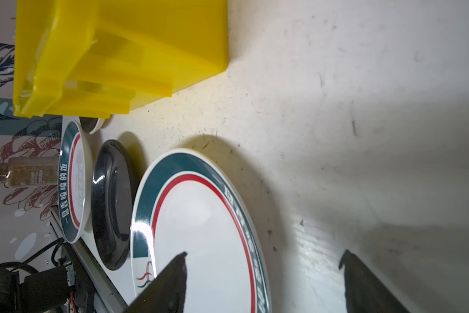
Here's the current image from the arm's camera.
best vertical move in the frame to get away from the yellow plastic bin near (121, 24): down
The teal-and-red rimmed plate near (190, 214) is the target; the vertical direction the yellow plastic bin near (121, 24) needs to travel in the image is down.
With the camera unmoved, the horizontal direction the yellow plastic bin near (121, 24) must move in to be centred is right.
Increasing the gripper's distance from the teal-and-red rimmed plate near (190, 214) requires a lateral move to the right.
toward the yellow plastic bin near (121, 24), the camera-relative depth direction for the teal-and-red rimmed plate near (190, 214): closer
